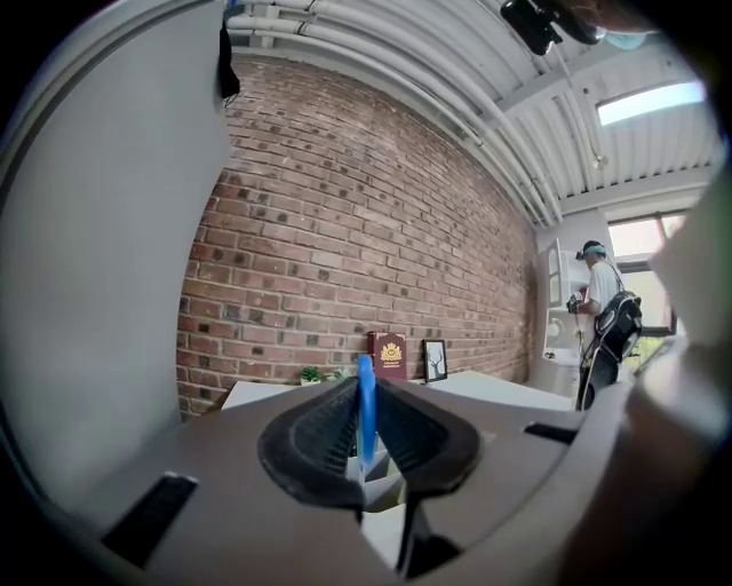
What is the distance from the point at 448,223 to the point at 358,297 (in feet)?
2.453

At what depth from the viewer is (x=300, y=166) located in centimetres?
59.2

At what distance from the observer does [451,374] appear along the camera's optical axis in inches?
34.05

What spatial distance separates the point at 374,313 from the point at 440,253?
1.723 ft

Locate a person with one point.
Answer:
[601, 315]

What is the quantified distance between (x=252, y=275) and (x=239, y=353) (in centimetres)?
26.6

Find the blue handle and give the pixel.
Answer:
(366, 402)

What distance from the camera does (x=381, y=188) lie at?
2.472ft

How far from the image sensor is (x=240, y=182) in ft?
1.625

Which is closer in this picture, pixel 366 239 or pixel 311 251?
pixel 311 251

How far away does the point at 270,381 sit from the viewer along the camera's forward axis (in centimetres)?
52.1

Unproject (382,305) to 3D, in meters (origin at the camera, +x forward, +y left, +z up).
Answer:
(0.725, -0.072, -0.050)

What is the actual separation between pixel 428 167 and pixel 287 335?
1215 millimetres

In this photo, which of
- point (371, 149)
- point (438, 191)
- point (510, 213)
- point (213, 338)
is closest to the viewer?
point (213, 338)

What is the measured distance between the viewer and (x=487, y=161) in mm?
1292

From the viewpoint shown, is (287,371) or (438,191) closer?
(287,371)

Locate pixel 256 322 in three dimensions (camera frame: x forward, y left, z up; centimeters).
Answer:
(51.8, 36.2, -9.6)

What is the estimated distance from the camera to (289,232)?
575mm

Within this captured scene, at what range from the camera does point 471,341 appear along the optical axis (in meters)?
1.010
